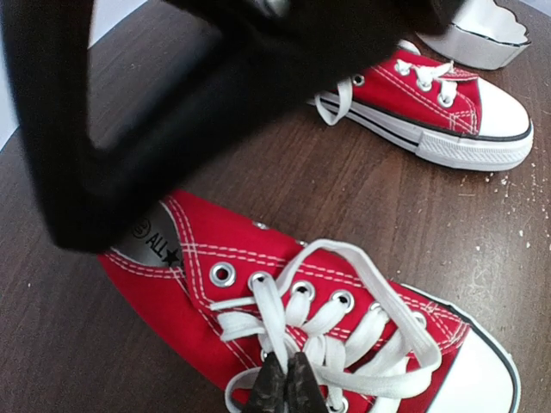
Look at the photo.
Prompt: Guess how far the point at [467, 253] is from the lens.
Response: 15.2 cm.

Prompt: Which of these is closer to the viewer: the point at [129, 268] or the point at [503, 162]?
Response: The point at [129, 268].

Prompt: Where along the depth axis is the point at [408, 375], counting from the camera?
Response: 8.1 cm.

